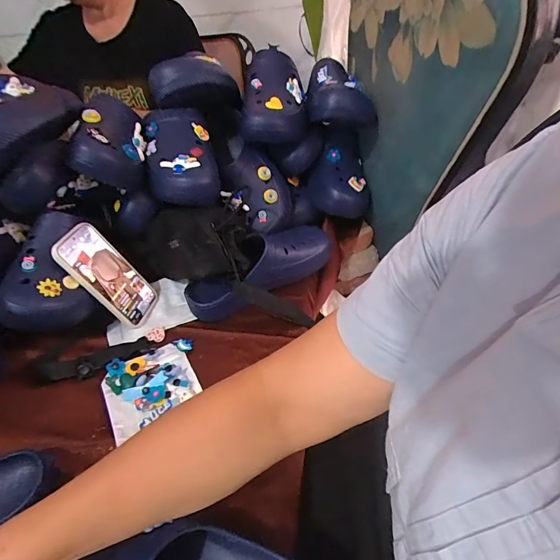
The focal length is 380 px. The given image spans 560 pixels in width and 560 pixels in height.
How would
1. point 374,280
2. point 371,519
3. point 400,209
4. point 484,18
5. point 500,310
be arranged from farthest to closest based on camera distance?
1. point 400,209
2. point 371,519
3. point 484,18
4. point 374,280
5. point 500,310

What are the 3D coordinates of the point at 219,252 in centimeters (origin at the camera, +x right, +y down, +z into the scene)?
(-9.4, -4.4, 59.4)

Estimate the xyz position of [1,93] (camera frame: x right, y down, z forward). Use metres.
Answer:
(-0.355, -0.237, 0.485)

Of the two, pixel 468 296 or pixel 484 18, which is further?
pixel 484 18

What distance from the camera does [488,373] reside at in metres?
0.192

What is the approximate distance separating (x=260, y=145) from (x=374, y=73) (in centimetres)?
23.4

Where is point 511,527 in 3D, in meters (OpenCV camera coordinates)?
(0.113, 0.121, 0.186)

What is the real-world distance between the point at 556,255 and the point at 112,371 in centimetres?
53.1

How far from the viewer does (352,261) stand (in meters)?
0.789

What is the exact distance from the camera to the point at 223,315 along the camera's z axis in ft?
1.972

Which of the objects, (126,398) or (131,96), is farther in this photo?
(131,96)

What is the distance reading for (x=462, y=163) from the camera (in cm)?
54.9

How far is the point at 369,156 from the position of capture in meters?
0.700

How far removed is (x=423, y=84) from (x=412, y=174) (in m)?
0.125

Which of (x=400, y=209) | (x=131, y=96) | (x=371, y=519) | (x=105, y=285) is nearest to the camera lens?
(x=371, y=519)

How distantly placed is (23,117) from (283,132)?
1.191ft

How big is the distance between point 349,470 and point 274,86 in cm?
61.6

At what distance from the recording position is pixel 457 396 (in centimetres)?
20.5

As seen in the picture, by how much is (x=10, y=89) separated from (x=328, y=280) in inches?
21.86

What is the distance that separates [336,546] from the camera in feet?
1.490

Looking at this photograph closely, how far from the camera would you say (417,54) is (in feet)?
1.777

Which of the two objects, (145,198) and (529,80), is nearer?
(529,80)

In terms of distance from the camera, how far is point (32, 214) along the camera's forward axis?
56.1cm
